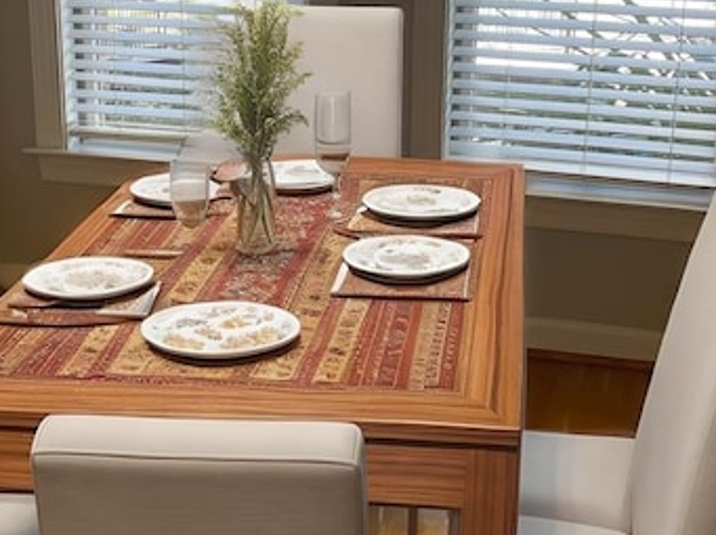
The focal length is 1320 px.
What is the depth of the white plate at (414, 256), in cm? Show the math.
Edges: (342, 257), (470, 257)
True span ≈ 19.9 cm
Span in the image = 470 - 342 = 128 px
Distance = focal length * true span / span in the image = 1320 * 19.9 / 128 = 205.2 cm
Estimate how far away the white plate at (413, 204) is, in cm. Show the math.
Edges: (360, 202), (479, 208)
True span ≈ 21.1 cm
Span in the image = sqrt((479 - 360)^2 + (208 - 202)^2) = 119 px
Distance = focal length * true span / span in the image = 1320 * 21.1 / 119 = 234.1 cm
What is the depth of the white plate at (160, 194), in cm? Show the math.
Edges: (129, 194), (219, 183)
True span ≈ 16.9 cm
Span in the image = sqrt((219 - 129)^2 + (194 - 183)^2) = 91 px
Distance = focal length * true span / span in the image = 1320 * 16.9 / 91 = 245.1 cm
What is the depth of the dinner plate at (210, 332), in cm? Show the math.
Edges: (140, 332), (300, 332)
True span ≈ 21.3 cm
Span in the image = 300 - 140 = 160 px
Distance = focal length * true span / span in the image = 1320 * 21.3 / 160 = 175.7 cm
